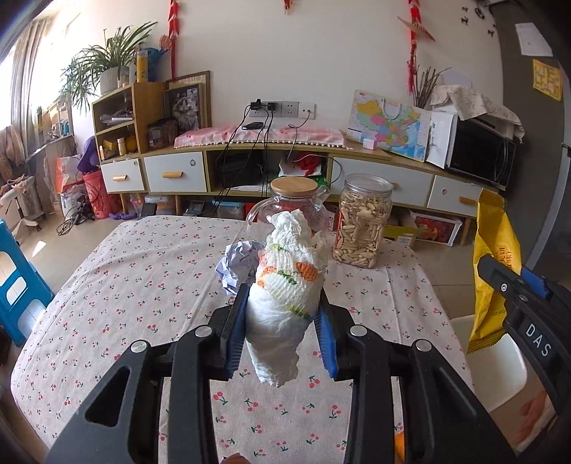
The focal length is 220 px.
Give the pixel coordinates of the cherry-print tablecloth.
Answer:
[125, 286]

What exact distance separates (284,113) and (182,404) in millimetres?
1191

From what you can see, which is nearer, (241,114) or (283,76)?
(283,76)

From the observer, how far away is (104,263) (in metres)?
0.362

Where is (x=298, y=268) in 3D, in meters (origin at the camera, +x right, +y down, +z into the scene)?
(0.008, 0.015, 0.099)

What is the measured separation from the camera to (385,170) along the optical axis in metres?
0.829

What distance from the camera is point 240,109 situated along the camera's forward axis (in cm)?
103.0

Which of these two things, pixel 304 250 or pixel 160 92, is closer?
pixel 304 250

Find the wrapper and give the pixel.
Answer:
[491,238]

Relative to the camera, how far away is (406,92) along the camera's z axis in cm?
81.6

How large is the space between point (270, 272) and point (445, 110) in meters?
1.112

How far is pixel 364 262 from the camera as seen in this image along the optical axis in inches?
14.95

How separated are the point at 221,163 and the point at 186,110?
464mm

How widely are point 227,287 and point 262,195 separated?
0.671 metres

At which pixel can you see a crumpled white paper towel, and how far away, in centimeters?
(286, 286), 9.6 centimeters

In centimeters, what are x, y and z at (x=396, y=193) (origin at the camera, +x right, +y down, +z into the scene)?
(51.4, -19.0, 87.5)

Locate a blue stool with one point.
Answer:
(37,287)

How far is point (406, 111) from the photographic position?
839mm

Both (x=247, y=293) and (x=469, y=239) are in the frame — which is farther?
(x=469, y=239)

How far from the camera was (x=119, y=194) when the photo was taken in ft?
3.925

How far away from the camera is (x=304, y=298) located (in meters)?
0.095
